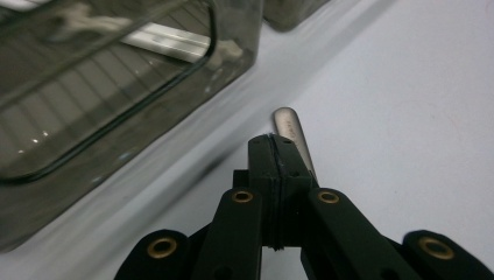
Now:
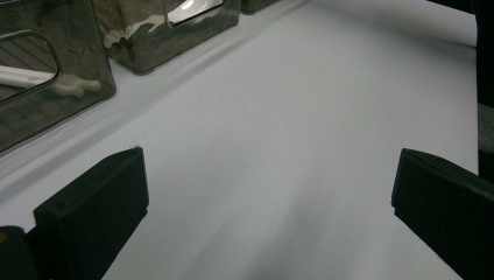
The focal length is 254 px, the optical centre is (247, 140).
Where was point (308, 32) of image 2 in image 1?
out of view
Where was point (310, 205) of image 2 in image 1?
out of view
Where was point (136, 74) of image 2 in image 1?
[278, 30]
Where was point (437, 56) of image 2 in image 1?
out of view
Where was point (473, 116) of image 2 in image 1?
out of view
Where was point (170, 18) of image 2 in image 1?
out of view
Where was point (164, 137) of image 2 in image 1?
[327, 141]
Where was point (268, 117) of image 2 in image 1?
[466, 119]
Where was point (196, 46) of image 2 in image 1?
out of view
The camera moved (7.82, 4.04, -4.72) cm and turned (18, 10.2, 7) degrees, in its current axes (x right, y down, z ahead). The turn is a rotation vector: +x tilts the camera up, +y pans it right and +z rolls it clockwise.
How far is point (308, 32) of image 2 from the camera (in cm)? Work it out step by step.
In image 1: out of view, so can't triangulate
Depth by eye ~ 31.1 cm
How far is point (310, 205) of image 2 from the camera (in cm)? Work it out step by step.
In image 1: out of view, so can't triangulate
Depth by eye ~ 15.7 cm
